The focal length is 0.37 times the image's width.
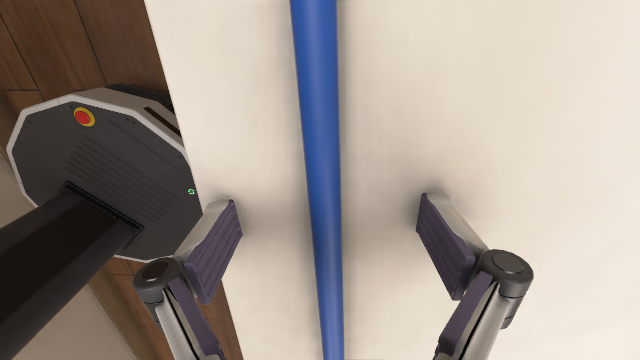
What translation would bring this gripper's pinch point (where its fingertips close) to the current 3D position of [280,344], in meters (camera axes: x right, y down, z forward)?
(-0.035, 0.110, 0.062)

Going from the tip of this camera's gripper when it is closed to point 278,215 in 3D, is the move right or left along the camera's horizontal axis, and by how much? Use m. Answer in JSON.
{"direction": "left", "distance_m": 0.026}

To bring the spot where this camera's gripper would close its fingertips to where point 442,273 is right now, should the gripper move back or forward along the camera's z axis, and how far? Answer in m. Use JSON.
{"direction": "back", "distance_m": 0.029}

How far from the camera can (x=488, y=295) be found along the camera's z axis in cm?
7.6

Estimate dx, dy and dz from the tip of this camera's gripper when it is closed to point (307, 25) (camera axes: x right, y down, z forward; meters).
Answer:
(-0.008, -0.068, -0.055)

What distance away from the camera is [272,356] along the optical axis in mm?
206

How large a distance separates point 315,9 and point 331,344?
0.186 metres

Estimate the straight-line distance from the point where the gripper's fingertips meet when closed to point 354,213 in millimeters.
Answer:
15

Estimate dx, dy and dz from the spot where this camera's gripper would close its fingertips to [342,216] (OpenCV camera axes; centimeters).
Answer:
(0.8, 0.1, 0.1)

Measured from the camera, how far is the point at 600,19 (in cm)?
9.1

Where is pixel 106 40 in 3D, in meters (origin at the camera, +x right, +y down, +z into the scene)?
(-0.655, -0.428, 0.774)

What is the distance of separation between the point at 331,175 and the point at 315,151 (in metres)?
0.013

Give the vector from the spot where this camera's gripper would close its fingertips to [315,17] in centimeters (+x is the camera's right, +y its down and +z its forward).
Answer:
(-0.5, -7.0, -5.6)

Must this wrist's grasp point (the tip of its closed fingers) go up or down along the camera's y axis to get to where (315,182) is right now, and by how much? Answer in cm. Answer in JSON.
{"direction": "up", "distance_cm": 1.7}

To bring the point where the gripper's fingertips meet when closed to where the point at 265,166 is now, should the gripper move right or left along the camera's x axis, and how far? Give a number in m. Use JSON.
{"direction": "left", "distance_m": 0.030}

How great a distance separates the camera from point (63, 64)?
0.810 metres

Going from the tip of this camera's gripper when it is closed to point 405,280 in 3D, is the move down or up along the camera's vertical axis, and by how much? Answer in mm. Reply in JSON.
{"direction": "down", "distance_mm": 45}

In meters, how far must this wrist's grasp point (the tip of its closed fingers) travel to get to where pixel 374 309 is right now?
0.087

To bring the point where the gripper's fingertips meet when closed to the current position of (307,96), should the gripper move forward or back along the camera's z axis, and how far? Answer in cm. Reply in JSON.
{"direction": "back", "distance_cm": 4.3}
